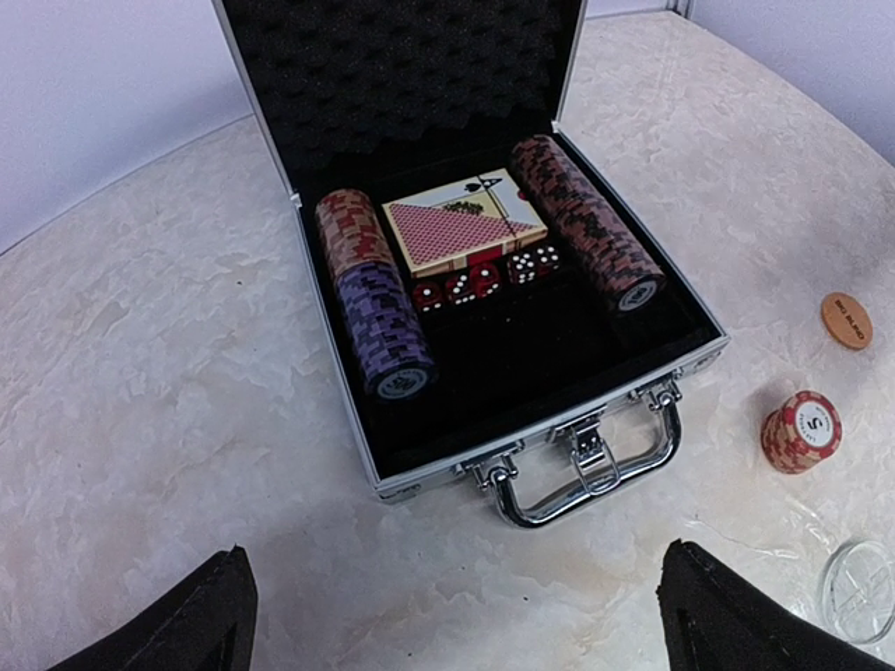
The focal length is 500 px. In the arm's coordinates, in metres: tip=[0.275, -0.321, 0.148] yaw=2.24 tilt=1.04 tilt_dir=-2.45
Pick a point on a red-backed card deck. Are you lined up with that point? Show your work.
Red-backed card deck: pixel (467, 222)
Where the gripper would land if it went straight down: (463, 605)
Gap right in the image ≈ 0.008 m
Gap up in the image ≈ 0.218 m
Image right, in the arm's axes = (cos(yaw), sin(yaw)) = (cos(2.24), sin(2.24)) = (-0.620, 0.784)
Image up, in the arm's axes = (-sin(yaw), cos(yaw)) = (-0.784, -0.620)
Move = gap right × image right + gap up × image up = 0.008 × (-0.620, 0.784) + 0.218 × (-0.784, -0.620) = (-0.176, -0.129) m
Target = tip + move = (0.275, -0.321) + (-0.176, -0.129) = (0.099, -0.450) m
Distance to move = √((-0.176)² + (-0.129)²) = 0.218 m
Lined up (within 0.02 m)? 0.218 ≥ 0.02, so no
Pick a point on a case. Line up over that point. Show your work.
Case: pixel (389, 98)
Where the gripper would land if it went straight down: (463, 605)
Gap right in the image ≈ -0.038 m
Gap up in the image ≈ 0.271 m
Image right, in the arm's axes = (cos(yaw), sin(yaw)) = (cos(2.24), sin(2.24)) = (-0.620, 0.784)
Image up, in the arm's axes = (-sin(yaw), cos(yaw)) = (-0.784, -0.620)
Move = gap right × image right + gap up × image up = -0.038 × (-0.620, 0.784) + 0.271 × (-0.784, -0.620) = (-0.189, -0.198) m
Target = tip + move = (0.275, -0.321) + (-0.189, -0.198) = (0.086, -0.519) m
Distance to move = √((-0.189)² + (-0.198)²) = 0.274 m
Lined up before moving (within 0.02 m)? 0.274 ≥ 0.02, so no
